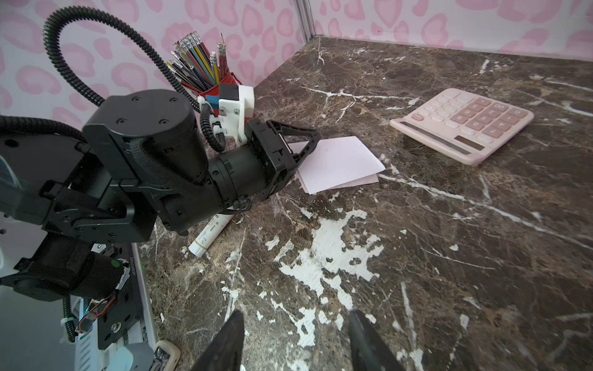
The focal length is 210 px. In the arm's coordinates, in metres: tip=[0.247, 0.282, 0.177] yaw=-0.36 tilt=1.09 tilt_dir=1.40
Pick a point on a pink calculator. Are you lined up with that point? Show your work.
Pink calculator: pixel (464, 124)
Spot straight below the gripper: (347, 320)
Error right in the picture ≈ 0.195 m
Error up in the picture ≈ 0.214 m
Picture right, in the arm's axes = (cos(yaw), sin(yaw)) = (cos(-0.36), sin(-0.36)) = (0.936, -0.352)
Picture up, in the arm's axes = (-sin(yaw), cos(yaw)) = (0.352, 0.936)
Move = error right * picture right + error up * picture up = 0.195 * (0.936, -0.352) + 0.214 * (0.352, 0.936) = (0.258, 0.132) m
Goal = tip + move = (0.247, 0.282) + (0.258, 0.132) = (0.505, 0.414) m
Distance to move = sqrt(0.258^2 + 0.132^2) = 0.290 m
Lined up (within 0.02 m)? 0.290 >= 0.02, so no
